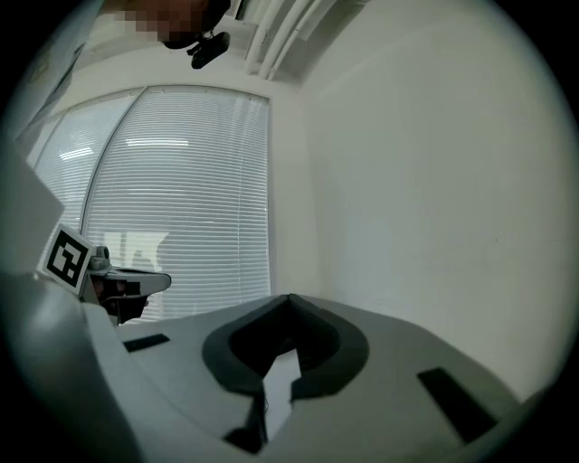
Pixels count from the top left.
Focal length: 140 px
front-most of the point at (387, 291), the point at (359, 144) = the point at (387, 291)
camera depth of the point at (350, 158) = 555 millimeters
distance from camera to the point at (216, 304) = 551 millimeters
